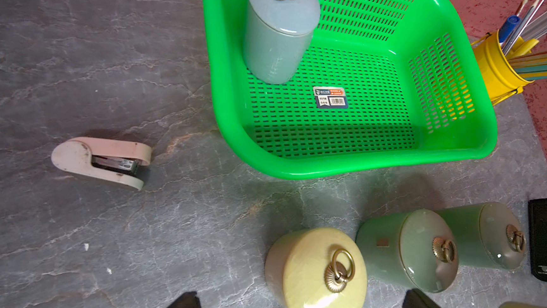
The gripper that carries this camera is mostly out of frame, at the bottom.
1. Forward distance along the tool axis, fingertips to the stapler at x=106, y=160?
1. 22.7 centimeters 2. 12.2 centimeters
2
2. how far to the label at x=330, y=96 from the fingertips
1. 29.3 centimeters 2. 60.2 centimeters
1
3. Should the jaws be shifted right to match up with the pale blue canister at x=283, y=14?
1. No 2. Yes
1
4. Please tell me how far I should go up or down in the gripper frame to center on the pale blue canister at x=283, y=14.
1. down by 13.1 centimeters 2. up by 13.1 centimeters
2
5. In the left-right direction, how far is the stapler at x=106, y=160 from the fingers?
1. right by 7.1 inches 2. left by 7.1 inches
2
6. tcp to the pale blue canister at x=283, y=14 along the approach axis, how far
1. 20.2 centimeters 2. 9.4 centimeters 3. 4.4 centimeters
1
